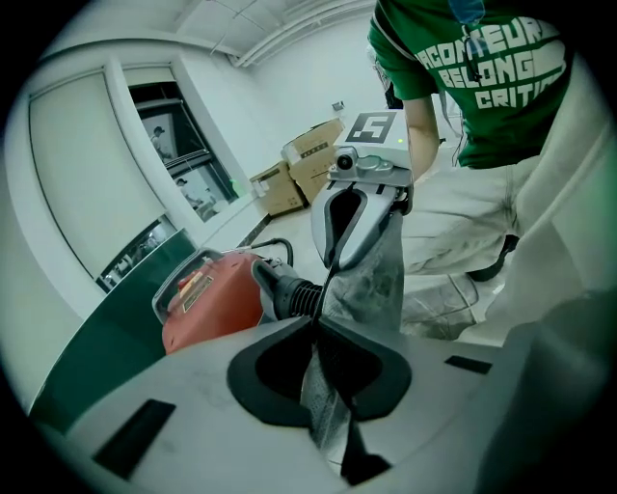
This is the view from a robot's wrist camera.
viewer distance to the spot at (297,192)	136cm
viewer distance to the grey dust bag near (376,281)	14cm
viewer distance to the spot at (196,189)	124cm
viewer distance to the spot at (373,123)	13cm
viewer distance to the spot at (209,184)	139cm
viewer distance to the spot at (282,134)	216cm
